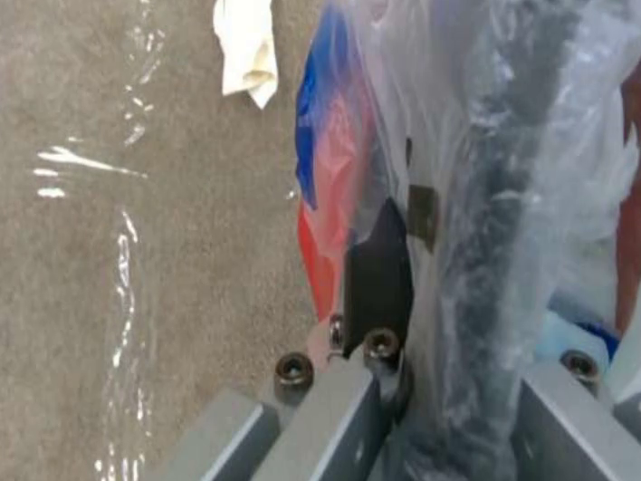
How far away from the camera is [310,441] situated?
7.8 centimetres

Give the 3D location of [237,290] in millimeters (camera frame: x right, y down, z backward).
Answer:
(-76, 35, -421)

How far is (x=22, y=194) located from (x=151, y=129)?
11.3 cm

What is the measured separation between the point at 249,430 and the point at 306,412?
11mm

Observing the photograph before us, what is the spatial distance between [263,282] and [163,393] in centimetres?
11.2

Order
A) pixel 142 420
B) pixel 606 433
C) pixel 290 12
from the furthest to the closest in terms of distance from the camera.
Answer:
pixel 290 12
pixel 142 420
pixel 606 433

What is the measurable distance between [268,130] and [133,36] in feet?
0.469

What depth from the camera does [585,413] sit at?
75mm

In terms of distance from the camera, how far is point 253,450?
83 millimetres

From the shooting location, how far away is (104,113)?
1.391 feet

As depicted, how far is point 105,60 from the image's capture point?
430mm

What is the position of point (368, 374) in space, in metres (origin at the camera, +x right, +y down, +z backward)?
(0.010, 0.021, -0.091)

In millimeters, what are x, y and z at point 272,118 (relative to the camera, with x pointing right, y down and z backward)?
(-46, -92, -447)

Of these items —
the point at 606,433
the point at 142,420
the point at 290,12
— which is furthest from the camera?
the point at 290,12

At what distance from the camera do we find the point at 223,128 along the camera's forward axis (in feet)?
1.440

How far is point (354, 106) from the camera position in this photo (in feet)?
0.438

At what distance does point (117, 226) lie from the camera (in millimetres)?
413

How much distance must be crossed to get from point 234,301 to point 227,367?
45mm

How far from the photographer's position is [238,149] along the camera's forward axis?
1.438ft

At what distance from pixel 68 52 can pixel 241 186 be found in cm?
18.1

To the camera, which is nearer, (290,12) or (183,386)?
(183,386)

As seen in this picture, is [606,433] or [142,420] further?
[142,420]
